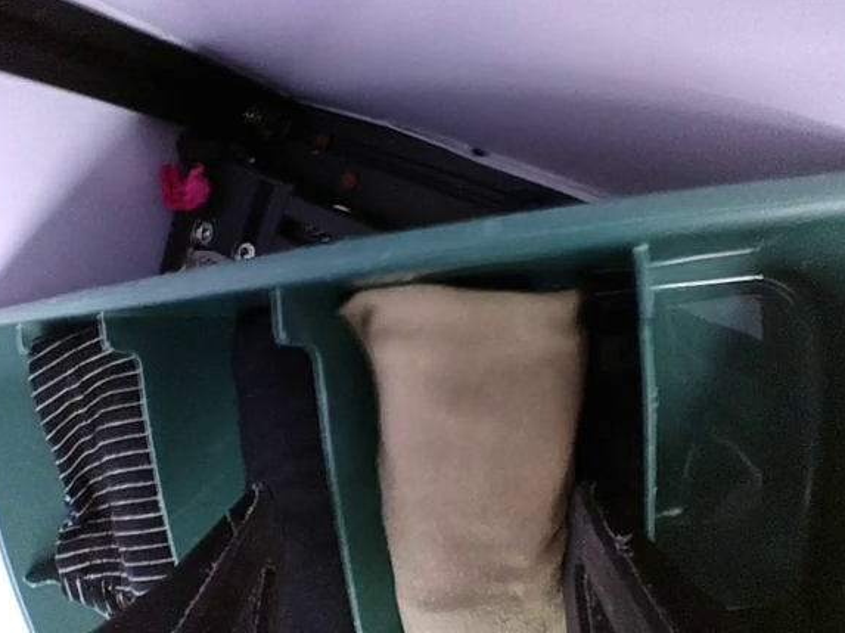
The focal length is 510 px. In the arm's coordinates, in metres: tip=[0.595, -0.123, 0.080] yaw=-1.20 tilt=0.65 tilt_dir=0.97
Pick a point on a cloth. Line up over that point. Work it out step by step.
Cloth: pixel (478, 368)
Going straight down, the gripper lands at: (421, 535)
Error right in the picture ≈ 0.012 m
Error up in the picture ≈ 0.035 m
Picture right, in the arm's axes = (cos(yaw), sin(yaw)) = (cos(-1.20), sin(-1.20)) = (0.362, -0.932)
Picture up, in the arm's axes = (-sin(yaw), cos(yaw)) = (0.932, 0.362)
Move = error right * picture right + error up * picture up = 0.012 * (0.362, -0.932) + 0.035 * (0.932, 0.362) = (0.037, 0.001) m
Goal = tip + move = (0.595, -0.123) + (0.037, 0.001) = (0.632, -0.122) m
Length of the move = sqrt(0.037^2 + 0.001^2) = 0.037 m
Already lined up (within 0.02 m)? 0.037 >= 0.02, so no
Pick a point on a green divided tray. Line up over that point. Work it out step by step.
Green divided tray: pixel (769, 282)
Going straight down, the gripper lands at: (421, 535)
Error right in the picture ≈ 0.080 m
Error up in the picture ≈ 0.052 m
Picture right, in the arm's axes = (cos(yaw), sin(yaw)) = (cos(-1.20), sin(-1.20)) = (0.362, -0.932)
Picture up, in the arm's axes = (-sin(yaw), cos(yaw)) = (0.932, 0.362)
Move = error right * picture right + error up * picture up = 0.080 * (0.362, -0.932) + 0.052 * (0.932, 0.362) = (0.077, -0.056) m
Goal = tip + move = (0.595, -0.123) + (0.077, -0.056) = (0.672, -0.179) m
Length of the move = sqrt(0.077^2 + (-0.056)^2) = 0.095 m
Already lined up (within 0.02 m)? 0.095 >= 0.02, so no
